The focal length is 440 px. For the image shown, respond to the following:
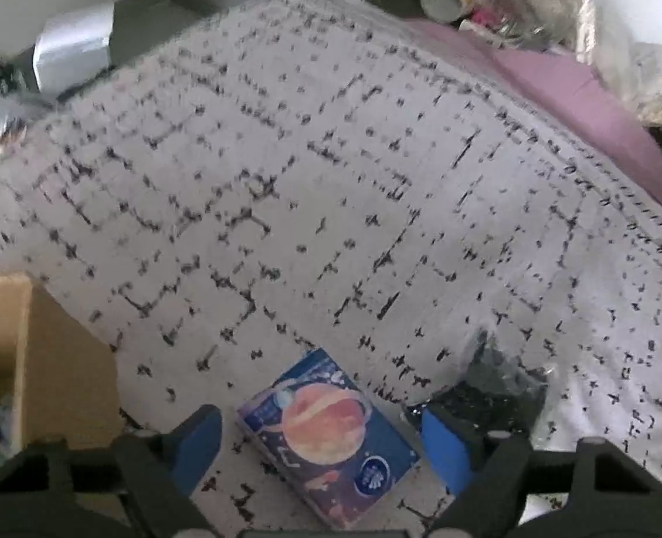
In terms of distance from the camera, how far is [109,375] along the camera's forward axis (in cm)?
16.5

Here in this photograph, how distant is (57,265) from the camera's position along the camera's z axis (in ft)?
0.694

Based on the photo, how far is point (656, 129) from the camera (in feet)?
1.598

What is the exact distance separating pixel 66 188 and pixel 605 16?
0.683m

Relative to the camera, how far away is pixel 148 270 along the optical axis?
0.735ft

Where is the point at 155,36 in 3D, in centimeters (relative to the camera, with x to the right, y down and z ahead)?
(-50.9, -70.0, 108.3)

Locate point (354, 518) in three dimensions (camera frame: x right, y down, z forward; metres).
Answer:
(0.010, 0.104, 0.162)

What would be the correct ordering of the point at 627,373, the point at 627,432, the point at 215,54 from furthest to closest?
the point at 215,54 → the point at 627,373 → the point at 627,432

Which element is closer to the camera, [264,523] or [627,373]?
[264,523]

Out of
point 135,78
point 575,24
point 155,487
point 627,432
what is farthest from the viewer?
point 575,24

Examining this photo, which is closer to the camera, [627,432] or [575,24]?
[627,432]

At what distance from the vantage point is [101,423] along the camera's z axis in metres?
0.147

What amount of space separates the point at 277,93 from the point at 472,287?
192 mm

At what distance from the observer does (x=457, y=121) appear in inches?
12.55

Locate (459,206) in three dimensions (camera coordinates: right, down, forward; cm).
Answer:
(8.5, -4.2, 28.0)

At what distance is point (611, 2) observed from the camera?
571 millimetres

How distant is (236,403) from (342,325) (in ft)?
0.229

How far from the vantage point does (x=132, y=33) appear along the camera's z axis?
42.37 inches

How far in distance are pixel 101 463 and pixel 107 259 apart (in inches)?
6.57

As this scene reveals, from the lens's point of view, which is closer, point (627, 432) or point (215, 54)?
point (627, 432)

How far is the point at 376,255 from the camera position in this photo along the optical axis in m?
0.255

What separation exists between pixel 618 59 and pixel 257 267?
0.542 m

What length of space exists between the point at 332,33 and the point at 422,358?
0.292 meters
